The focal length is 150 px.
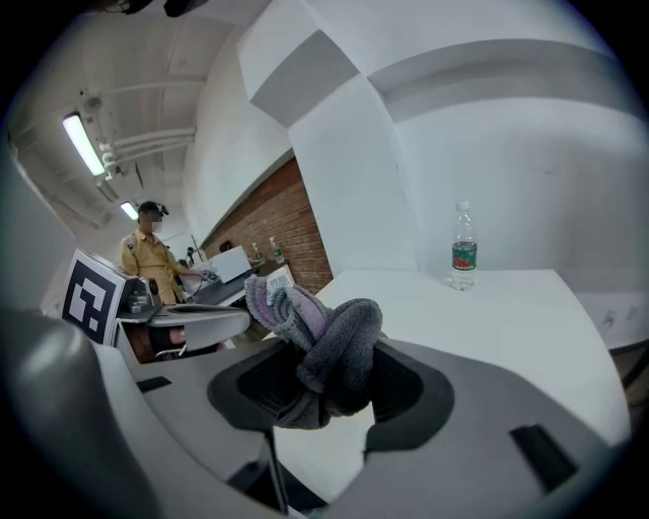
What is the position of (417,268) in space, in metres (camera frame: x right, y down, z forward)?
(0.301, 0.023, 0.484)

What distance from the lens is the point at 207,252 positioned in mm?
3421

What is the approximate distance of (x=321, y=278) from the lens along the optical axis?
1.10 metres

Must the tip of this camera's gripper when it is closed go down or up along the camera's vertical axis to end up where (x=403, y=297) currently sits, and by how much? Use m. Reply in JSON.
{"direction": "down", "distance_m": 0.045}

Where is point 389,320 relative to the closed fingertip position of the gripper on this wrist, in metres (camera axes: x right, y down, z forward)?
(0.147, 0.085, 0.223)

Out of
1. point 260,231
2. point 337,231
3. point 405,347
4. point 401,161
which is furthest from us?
point 260,231

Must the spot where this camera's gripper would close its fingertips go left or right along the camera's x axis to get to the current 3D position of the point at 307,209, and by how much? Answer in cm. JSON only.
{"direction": "left", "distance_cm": 12.6}

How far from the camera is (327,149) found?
493 millimetres

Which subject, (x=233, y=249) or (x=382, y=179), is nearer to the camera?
(x=382, y=179)

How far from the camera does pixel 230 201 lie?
1239 millimetres

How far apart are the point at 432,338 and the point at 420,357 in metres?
0.25

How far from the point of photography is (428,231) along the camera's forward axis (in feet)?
1.77

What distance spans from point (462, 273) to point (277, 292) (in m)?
0.41

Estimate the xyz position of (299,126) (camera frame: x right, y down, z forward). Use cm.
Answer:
(-12.1, -55.4, 50.2)

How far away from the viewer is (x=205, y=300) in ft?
3.11

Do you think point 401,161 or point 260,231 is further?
point 260,231

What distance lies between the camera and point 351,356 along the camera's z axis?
0.08 m

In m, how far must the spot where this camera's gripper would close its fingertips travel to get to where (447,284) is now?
0.42

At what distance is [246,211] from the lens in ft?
4.49

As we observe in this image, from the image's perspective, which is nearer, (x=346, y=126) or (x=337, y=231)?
(x=346, y=126)

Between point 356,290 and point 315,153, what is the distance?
1.760 ft

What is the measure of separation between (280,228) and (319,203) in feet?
2.07

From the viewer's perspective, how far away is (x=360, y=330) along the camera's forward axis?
86mm

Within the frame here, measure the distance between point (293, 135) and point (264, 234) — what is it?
0.96 meters

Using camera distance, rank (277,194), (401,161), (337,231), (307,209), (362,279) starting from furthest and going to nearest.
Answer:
(277,194) > (307,209) > (337,231) > (362,279) > (401,161)

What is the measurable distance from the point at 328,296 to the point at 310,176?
48.3 cm

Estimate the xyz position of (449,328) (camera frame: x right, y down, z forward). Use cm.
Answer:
(23.8, 13.4, 24.3)
